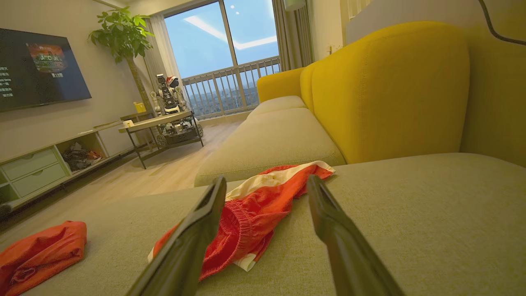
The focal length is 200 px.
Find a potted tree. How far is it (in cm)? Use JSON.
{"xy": [123, 32], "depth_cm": 223.2}
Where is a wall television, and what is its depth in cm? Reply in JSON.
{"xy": [41, 65], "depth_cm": 171.2}
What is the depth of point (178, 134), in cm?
262.9
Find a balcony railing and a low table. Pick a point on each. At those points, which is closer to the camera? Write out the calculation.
Balcony railing: pixel (230, 82), depth: about 331.4 cm
Low table: pixel (160, 121), depth: about 191.4 cm
Compare the depths: 191.4 < 331.4
Closer: low table
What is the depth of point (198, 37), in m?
3.096
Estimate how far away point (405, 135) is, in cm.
51.7
